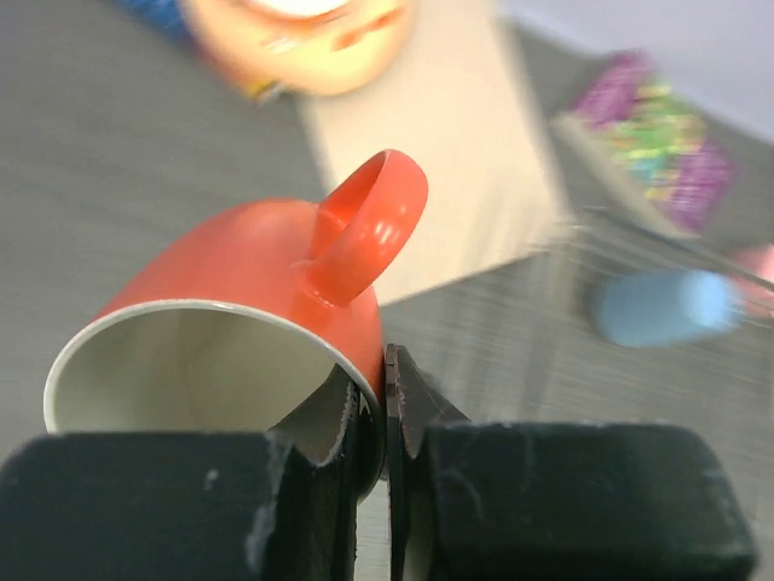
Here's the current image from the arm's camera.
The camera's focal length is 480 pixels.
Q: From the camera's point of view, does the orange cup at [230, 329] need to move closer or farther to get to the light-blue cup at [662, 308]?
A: farther
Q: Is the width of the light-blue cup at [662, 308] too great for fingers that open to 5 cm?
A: Yes
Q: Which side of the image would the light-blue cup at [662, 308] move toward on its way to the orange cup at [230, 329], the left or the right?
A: left
